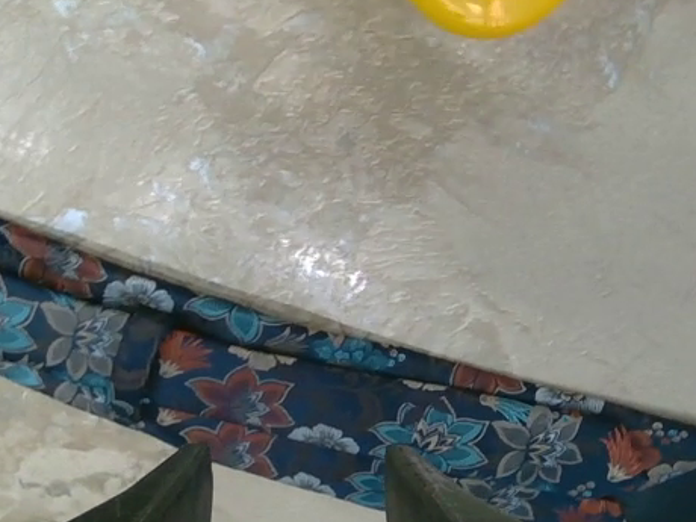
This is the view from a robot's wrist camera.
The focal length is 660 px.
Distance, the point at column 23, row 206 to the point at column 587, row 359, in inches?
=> That's roughly 8.1 inches.
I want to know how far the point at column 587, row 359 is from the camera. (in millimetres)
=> 239 millimetres or so.
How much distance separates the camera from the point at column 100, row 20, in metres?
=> Maybe 0.195 metres.
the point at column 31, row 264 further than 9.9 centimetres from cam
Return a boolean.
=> true
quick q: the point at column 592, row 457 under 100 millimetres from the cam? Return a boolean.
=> false
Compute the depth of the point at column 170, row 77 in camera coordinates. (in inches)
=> Around 7.9 inches.
